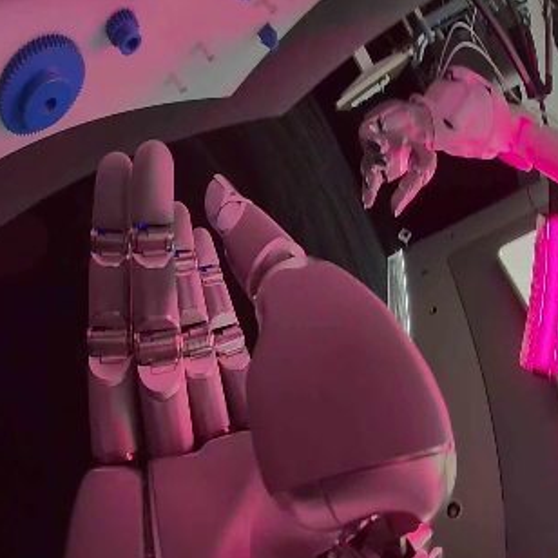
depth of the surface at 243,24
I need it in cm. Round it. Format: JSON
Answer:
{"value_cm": 21}
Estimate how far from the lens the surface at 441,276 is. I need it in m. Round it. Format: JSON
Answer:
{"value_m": 2.31}
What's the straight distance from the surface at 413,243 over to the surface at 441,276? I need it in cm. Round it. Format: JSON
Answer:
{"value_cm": 88}
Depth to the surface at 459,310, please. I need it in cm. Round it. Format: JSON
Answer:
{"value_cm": 185}
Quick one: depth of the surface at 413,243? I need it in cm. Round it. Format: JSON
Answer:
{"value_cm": 309}
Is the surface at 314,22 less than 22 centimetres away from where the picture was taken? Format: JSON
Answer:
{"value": false}
